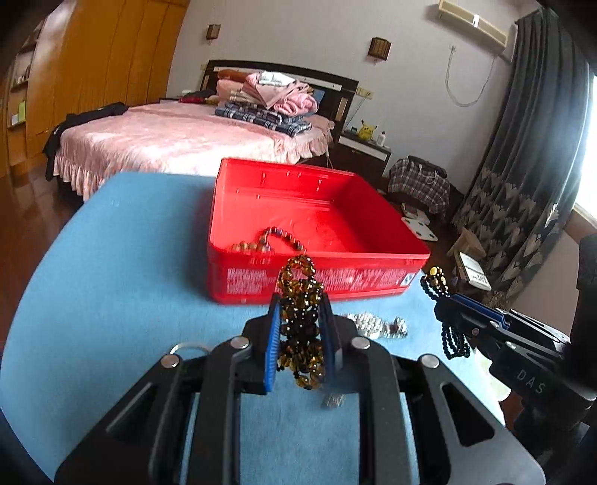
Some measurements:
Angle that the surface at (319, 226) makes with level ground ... 1 degree
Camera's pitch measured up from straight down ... 54 degrees
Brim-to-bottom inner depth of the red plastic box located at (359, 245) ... 7 centimetres
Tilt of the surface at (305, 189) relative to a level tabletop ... 89 degrees
